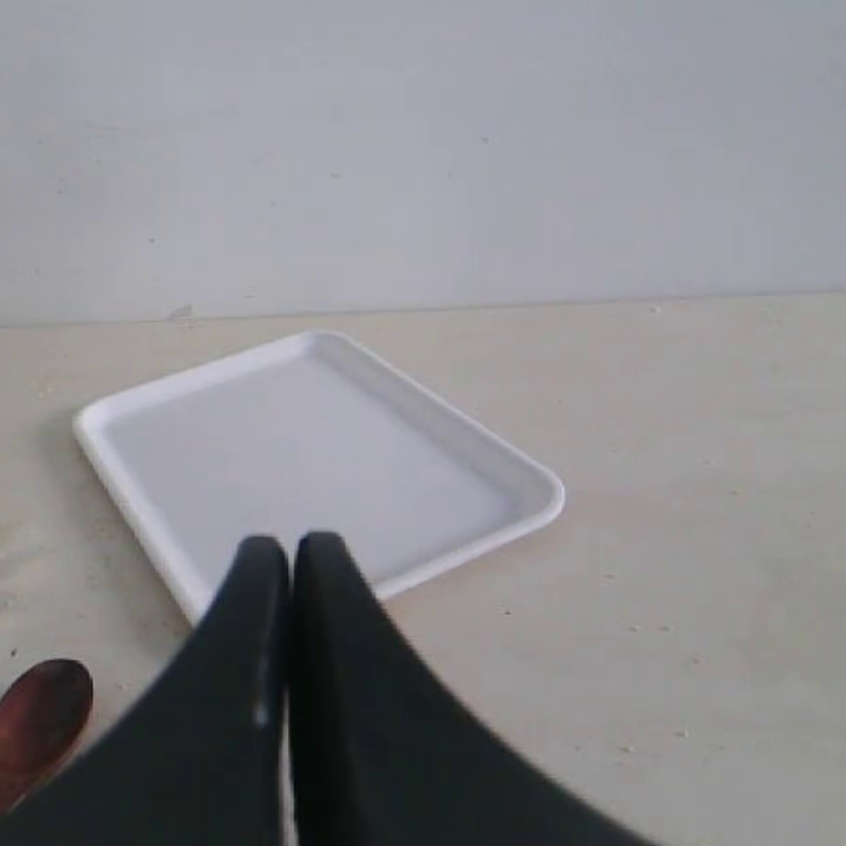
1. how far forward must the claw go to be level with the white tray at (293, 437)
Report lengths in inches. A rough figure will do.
Roughly 16 in ahead of the tips.
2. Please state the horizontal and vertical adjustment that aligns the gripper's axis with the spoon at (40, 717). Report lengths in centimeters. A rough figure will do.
Move 10 cm to the left and 20 cm down.
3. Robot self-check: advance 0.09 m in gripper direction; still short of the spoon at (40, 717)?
yep
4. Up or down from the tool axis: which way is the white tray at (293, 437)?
Move down.
